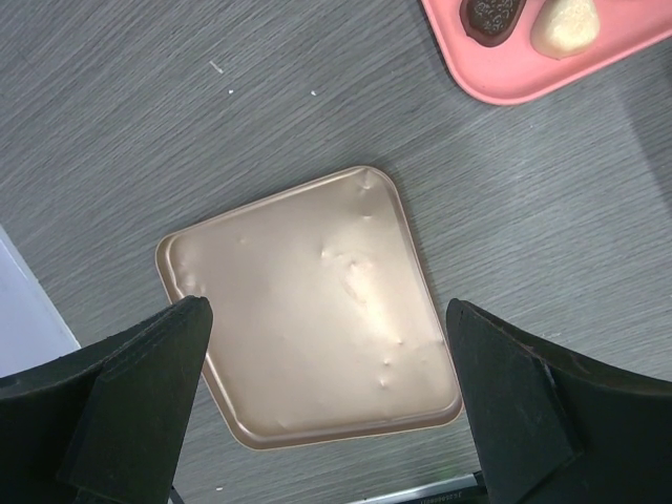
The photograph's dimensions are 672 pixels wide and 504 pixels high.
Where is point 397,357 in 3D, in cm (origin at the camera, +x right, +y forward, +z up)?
(4.2, 28.6, -7.2)

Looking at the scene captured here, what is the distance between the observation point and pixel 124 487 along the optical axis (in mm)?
88

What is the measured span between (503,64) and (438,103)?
3.9 centimetres

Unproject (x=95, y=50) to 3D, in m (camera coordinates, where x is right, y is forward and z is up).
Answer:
(-0.166, 0.280, 0.140)

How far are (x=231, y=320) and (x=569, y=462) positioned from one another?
10.59 inches

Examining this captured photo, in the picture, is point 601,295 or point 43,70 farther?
point 43,70

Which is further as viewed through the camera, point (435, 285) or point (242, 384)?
point (242, 384)

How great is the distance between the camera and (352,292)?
0.281 meters

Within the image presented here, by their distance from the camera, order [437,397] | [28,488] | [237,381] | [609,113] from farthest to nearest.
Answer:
[237,381], [437,397], [609,113], [28,488]

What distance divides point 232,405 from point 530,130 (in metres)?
0.294

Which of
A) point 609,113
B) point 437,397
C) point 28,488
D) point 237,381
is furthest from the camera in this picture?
point 237,381

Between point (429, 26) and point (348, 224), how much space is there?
0.123 meters

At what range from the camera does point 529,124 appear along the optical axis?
0.749 ft

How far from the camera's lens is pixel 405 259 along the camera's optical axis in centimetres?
26.5

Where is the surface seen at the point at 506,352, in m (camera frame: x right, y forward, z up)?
(0.041, 0.099, -0.024)

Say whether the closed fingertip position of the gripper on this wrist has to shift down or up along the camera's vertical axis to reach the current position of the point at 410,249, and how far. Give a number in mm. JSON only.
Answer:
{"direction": "up", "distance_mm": 21}

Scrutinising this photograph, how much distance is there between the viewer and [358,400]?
0.999 feet

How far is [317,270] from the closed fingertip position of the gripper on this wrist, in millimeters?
134

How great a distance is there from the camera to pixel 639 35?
7.92 inches

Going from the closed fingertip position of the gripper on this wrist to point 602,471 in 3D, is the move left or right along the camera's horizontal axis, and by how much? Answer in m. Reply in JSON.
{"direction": "right", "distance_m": 0.046}

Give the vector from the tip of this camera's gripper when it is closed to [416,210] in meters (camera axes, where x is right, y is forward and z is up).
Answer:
(0.053, 0.108, 0.045)

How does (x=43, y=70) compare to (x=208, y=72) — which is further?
(x=43, y=70)

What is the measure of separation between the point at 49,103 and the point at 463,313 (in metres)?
0.330

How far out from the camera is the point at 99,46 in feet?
0.914

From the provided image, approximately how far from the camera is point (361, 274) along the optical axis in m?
0.276

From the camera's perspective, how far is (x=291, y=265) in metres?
0.287

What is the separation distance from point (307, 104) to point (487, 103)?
10.7 centimetres
